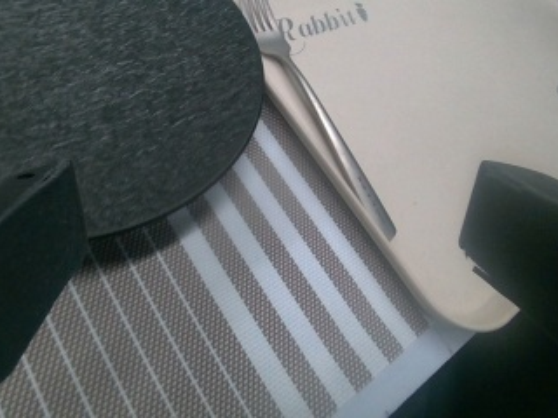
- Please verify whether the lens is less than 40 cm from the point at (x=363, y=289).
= Yes
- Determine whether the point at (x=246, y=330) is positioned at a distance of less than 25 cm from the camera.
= Yes
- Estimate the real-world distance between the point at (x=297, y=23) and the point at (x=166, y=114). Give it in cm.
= 13.5
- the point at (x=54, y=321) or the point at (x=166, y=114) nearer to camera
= point at (x=54, y=321)
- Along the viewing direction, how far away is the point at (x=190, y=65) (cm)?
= 20.4
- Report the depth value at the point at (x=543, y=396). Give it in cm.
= 19.9
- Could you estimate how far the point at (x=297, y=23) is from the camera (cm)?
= 26.8
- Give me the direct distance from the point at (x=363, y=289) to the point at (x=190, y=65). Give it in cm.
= 15.1
